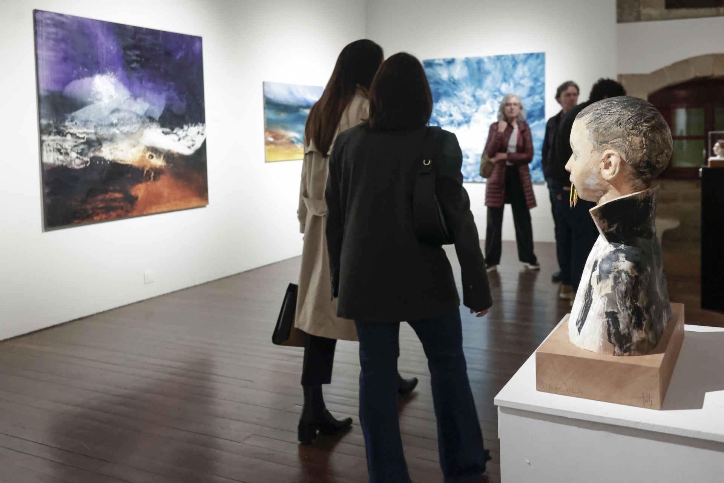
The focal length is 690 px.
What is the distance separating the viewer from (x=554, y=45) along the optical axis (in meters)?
8.59

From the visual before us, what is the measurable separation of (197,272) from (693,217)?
5.79 m

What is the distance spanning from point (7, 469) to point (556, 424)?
2321 millimetres

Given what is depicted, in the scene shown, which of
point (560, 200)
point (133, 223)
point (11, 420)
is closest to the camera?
point (11, 420)

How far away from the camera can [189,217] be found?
6.49 m

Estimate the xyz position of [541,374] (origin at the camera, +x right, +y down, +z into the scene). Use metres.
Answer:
(0.34, 0.25, 1.31)

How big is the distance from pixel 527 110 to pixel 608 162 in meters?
7.84

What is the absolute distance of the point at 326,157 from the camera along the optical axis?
260 cm

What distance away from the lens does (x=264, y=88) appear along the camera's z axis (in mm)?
7477

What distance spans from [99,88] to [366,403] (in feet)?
14.1

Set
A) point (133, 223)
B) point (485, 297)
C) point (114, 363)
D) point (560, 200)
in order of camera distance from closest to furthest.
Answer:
1. point (485, 297)
2. point (114, 363)
3. point (560, 200)
4. point (133, 223)

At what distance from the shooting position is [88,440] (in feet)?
9.75

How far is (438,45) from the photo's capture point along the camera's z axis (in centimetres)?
928

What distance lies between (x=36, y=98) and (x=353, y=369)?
3045mm

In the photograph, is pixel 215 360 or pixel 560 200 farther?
pixel 560 200

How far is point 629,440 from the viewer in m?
1.19

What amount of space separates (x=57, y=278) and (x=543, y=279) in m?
4.08

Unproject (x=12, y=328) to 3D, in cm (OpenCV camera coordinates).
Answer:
(-242, 60, 480)

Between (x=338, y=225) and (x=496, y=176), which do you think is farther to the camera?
(x=496, y=176)

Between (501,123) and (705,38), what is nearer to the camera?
(501,123)

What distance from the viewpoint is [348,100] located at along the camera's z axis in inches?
99.6

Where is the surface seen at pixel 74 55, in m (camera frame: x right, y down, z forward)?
(-2.16, -1.40, 5.22)

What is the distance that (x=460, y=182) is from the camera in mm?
2000
